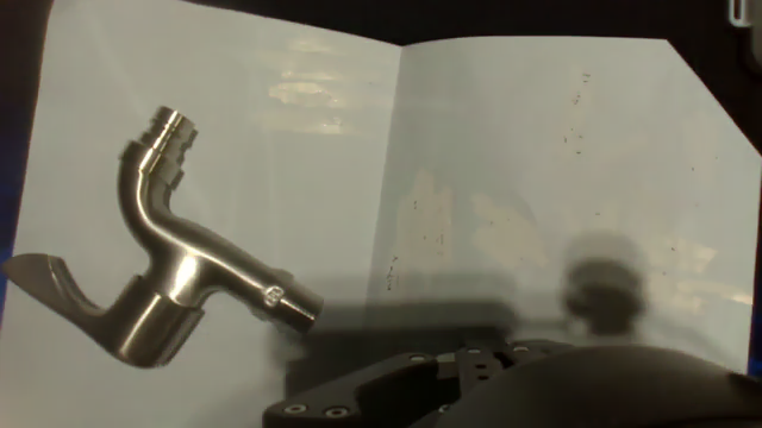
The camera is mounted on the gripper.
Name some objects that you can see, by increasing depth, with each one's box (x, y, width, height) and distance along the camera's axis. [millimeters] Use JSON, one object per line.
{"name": "metal faucet", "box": [2, 107, 321, 260], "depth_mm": 211}
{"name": "white paper sheet", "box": [0, 0, 400, 428], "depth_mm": 243}

